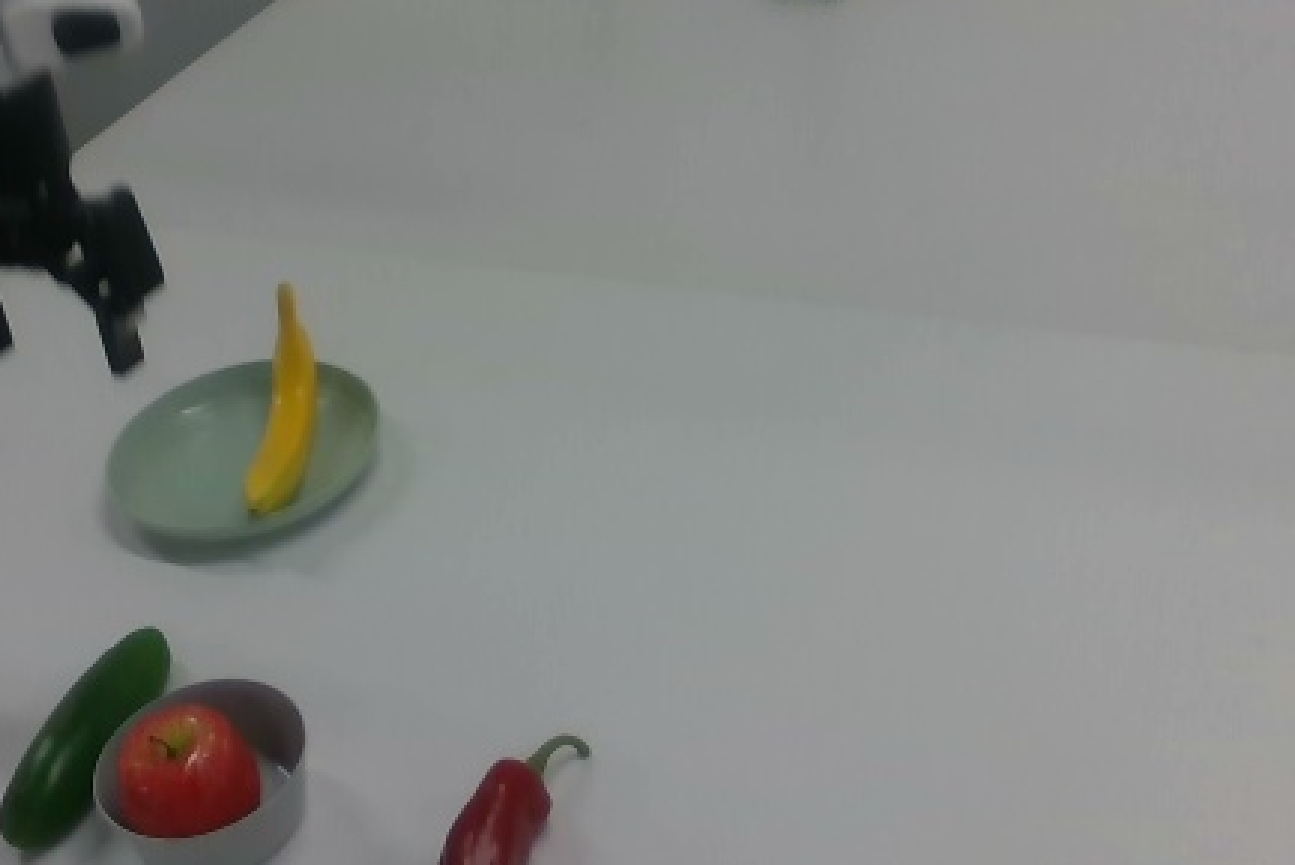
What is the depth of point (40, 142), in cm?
90.9
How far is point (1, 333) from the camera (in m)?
1.012
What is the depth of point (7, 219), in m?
0.939
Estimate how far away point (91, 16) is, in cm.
88.6
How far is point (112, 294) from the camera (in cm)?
93.7
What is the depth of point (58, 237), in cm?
93.0
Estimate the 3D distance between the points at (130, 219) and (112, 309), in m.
0.049
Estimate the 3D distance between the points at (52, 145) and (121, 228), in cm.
5.4
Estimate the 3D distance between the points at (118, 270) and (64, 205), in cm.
4.6
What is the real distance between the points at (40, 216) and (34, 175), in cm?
2.6
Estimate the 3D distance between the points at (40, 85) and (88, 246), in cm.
9.1
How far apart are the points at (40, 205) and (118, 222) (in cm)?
4.2
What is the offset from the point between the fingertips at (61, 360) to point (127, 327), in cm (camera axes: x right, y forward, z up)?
4.3, -4.3, 1.7
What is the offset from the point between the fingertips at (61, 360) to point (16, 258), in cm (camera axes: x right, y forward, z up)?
-1.5, -4.2, 5.3
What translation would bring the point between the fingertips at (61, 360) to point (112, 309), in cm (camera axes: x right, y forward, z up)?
3.8, -5.5, 2.6
